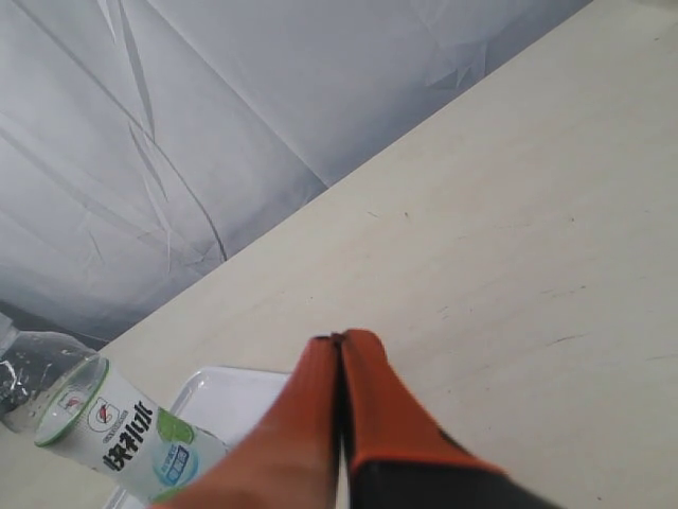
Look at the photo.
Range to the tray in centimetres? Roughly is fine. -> 52 centimeters
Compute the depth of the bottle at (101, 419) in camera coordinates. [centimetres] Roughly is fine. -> 34 centimeters
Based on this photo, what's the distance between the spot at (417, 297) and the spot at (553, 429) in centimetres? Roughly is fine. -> 17 centimeters
